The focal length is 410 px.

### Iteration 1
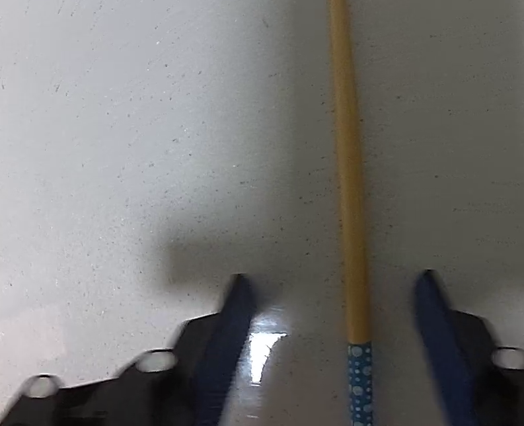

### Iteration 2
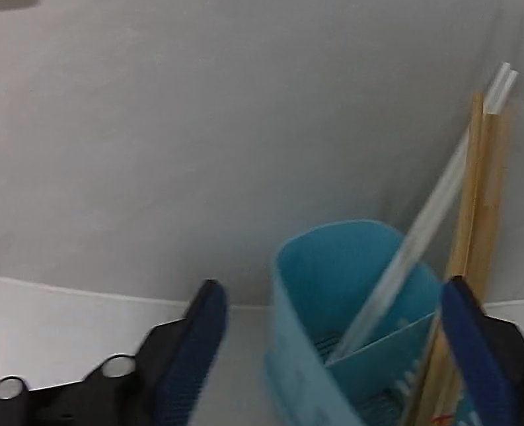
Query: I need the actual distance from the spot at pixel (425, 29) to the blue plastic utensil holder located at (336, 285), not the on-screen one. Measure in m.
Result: 0.151 metres
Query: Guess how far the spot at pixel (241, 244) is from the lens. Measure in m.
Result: 0.273 metres
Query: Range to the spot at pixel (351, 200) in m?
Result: 0.245 metres
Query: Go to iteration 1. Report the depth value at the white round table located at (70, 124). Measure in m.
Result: 0.145 metres
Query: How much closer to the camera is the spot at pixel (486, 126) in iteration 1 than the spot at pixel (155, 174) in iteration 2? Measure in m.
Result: 0.117 metres
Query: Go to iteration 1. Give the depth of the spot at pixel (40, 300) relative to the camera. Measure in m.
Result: 0.152 metres
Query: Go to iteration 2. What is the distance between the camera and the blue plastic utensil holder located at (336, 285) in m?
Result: 0.236 metres
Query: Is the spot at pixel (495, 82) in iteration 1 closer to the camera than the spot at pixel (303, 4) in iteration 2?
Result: yes
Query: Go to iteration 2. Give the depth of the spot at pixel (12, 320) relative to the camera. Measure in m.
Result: 0.288 metres
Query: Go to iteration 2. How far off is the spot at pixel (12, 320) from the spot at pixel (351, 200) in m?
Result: 0.290 metres
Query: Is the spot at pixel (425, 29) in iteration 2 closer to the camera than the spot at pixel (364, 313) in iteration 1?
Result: no
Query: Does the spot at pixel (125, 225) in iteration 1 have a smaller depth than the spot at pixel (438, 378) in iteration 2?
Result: yes
